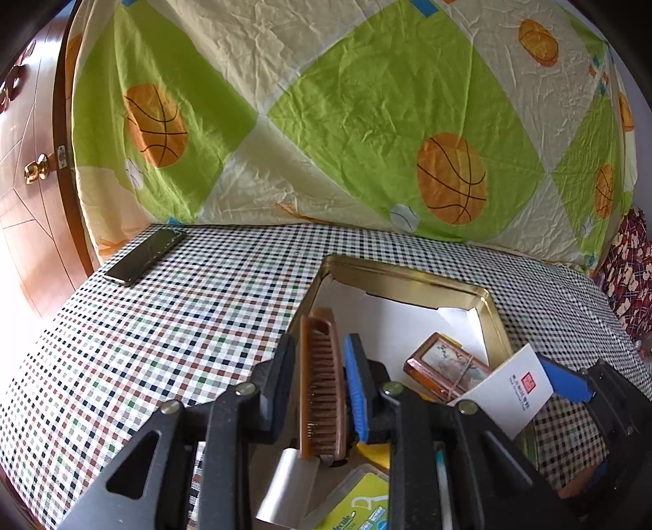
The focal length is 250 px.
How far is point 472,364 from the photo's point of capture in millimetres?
153

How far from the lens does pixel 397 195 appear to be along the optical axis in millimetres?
383

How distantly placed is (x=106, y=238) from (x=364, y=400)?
1.943 feet

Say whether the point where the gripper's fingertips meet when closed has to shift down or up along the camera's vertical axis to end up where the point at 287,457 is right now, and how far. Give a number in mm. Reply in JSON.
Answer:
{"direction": "down", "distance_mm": 61}

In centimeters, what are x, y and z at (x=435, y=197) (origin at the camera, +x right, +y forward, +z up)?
(19.7, 37.1, 13.6)

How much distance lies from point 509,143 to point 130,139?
673mm

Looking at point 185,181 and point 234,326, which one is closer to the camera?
point 234,326

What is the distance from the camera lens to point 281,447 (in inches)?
5.54

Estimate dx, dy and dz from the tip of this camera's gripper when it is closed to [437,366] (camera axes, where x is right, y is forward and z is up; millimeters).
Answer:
(86, 27, -28)

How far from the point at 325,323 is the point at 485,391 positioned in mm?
93

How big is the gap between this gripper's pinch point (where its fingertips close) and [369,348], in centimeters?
10.8

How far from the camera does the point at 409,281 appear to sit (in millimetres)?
260

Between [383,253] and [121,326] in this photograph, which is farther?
[383,253]

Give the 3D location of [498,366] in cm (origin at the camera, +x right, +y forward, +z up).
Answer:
(17.1, 18.0, -8.3)

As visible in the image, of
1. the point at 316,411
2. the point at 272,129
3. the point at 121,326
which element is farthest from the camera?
the point at 272,129

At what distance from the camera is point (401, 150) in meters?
0.33

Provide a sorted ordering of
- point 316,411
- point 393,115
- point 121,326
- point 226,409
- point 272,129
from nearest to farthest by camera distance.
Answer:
point 226,409 < point 316,411 < point 121,326 < point 393,115 < point 272,129

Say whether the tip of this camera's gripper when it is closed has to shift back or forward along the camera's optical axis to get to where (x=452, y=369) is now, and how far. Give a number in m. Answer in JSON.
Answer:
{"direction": "forward", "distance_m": 0.023}

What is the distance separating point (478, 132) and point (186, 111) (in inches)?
18.66

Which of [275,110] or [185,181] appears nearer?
[275,110]

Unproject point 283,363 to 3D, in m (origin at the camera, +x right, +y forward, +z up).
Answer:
(-0.014, 0.095, -0.034)

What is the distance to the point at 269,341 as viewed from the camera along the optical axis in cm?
23.2

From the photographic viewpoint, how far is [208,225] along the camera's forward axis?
43.4cm

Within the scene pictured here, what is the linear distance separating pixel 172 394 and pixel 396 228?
0.42 m

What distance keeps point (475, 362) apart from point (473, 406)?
0.12m

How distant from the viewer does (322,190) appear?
398 mm

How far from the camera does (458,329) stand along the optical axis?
249mm
